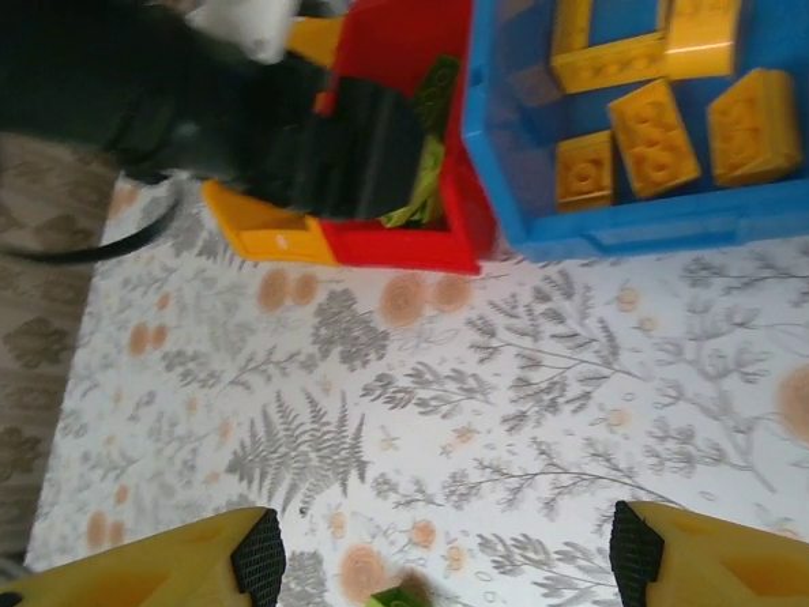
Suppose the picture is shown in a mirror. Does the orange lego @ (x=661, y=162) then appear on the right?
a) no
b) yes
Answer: a
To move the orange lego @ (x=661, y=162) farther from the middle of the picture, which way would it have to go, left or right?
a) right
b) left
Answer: a
